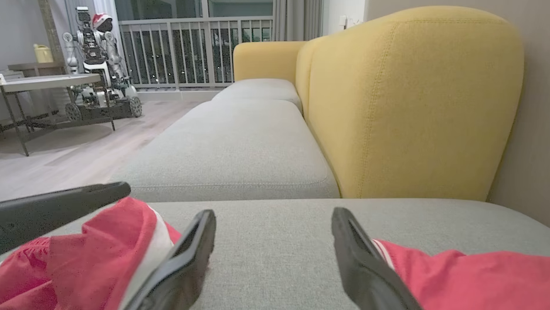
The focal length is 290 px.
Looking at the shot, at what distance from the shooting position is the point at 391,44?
529mm

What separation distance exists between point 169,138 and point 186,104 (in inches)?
101.30

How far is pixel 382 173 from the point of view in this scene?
23.28 inches

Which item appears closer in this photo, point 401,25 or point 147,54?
point 401,25

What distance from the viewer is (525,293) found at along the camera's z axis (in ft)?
0.74

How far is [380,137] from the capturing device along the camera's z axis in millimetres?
568

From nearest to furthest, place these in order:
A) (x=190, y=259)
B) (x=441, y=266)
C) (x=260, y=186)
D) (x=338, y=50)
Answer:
1. (x=190, y=259)
2. (x=441, y=266)
3. (x=260, y=186)
4. (x=338, y=50)

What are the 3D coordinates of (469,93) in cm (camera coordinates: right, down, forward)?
(34.4, -10.9, 52.2)

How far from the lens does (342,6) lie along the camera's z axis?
2.13m

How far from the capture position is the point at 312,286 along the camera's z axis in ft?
0.94

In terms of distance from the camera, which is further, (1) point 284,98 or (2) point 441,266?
(1) point 284,98

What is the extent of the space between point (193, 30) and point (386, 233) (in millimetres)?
3609

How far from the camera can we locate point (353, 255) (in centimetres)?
8.6

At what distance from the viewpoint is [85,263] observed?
20.5cm

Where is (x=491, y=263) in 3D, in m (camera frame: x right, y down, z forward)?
(0.203, 0.102, 0.269)

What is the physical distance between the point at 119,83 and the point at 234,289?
2841 millimetres

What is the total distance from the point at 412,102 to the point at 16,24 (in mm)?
3349

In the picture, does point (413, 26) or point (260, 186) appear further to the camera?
point (260, 186)

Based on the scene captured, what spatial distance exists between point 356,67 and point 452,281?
466 mm

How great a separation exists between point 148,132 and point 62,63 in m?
1.22

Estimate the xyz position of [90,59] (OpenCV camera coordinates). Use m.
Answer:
(-1.574, -0.818, 2.456)

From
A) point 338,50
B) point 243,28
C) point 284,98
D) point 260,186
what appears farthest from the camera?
point 243,28

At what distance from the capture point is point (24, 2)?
100.52 inches
